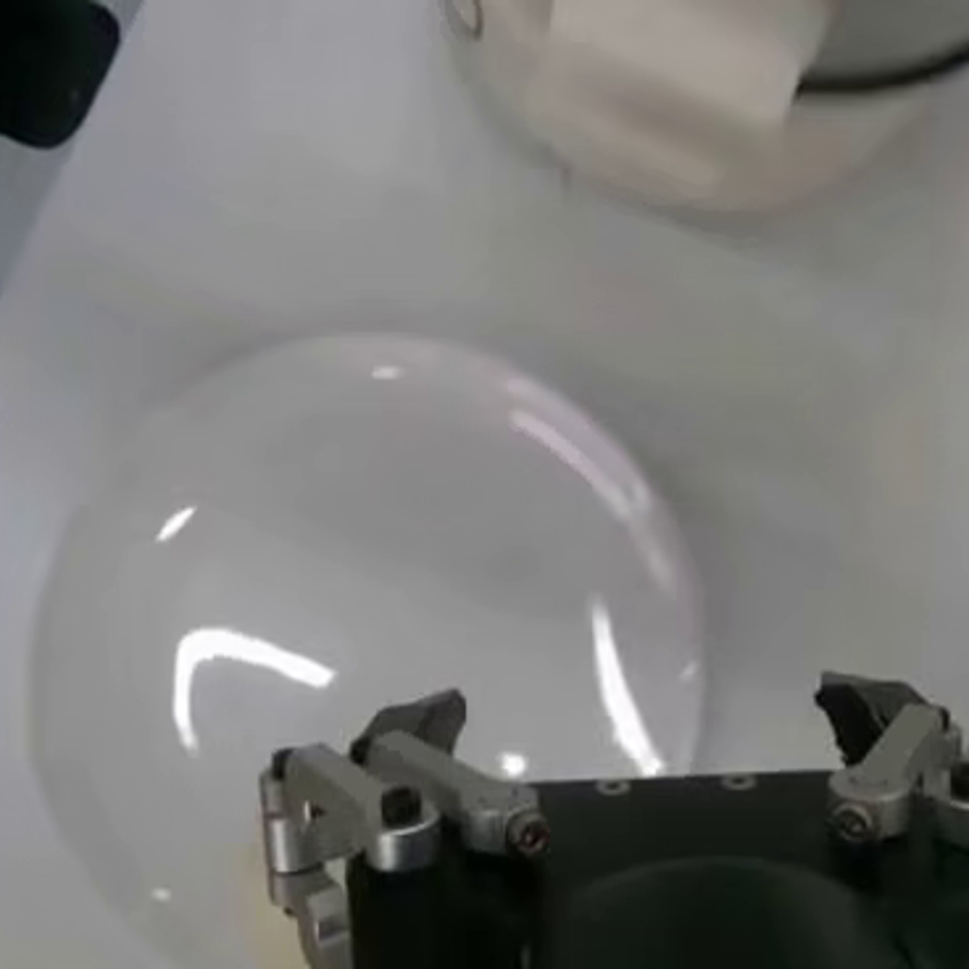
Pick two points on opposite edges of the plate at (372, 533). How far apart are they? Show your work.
True span ≈ 31.8 cm
Edges: (38, 777), (642, 477)
Span in the image = √((642 - 38)² + (777 - 477)²) = 674 px
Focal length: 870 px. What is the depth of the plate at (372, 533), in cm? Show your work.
Depth = focal length × true span / span in the image = 870 × 31.8 / 674 = 41.0 cm
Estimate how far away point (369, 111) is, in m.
0.449
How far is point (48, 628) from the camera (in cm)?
39.9
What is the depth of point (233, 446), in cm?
41.5
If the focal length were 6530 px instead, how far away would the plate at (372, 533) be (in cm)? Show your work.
Depth = focal length × true span / span in the image = 6530 × 31.8 / 674 = 308.1 cm
